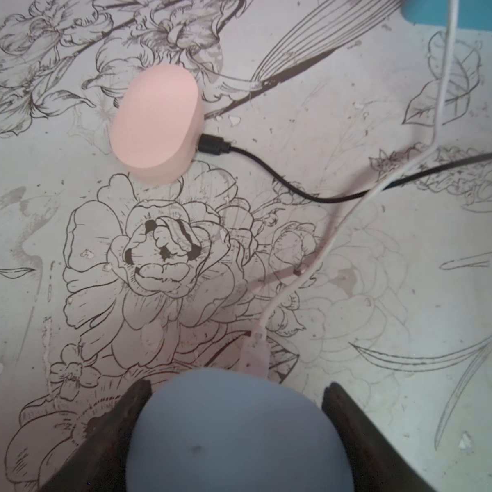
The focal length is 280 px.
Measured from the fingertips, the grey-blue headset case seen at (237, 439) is 1.1 in away.
